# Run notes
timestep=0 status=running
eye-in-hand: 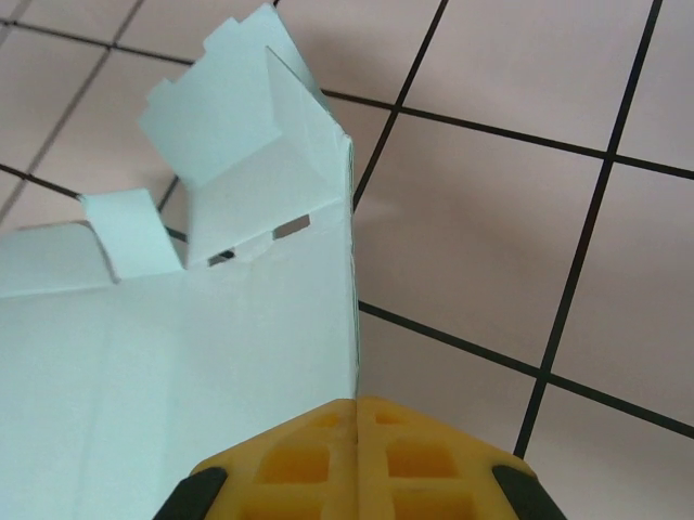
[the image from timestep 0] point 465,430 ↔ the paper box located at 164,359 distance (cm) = 13.3
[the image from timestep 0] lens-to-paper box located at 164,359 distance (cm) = 19.2
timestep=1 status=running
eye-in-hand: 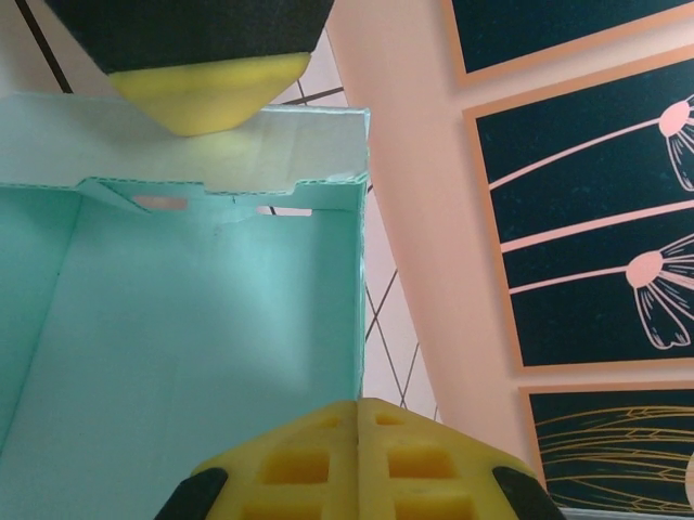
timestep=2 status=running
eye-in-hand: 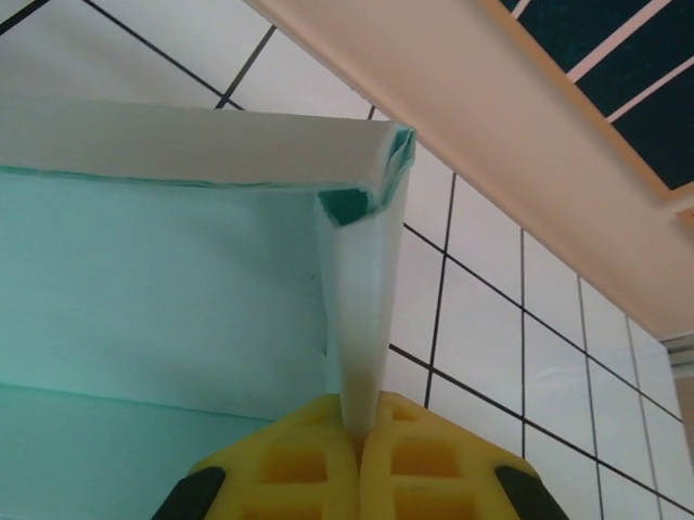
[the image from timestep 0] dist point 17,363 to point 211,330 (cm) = 10.9
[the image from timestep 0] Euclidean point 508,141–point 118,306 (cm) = 20.2
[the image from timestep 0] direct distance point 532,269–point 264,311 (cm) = 11.2
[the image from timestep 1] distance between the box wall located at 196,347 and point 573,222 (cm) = 41.9
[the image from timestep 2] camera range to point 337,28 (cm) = 35.2
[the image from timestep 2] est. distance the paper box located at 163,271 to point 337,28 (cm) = 29.9
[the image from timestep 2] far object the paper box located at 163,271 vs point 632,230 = point 632,230
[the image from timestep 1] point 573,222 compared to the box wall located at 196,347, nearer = box wall located at 196,347
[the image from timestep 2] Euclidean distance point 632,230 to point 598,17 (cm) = 23.4
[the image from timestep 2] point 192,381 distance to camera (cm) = 15.9
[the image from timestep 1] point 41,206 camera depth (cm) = 13.0
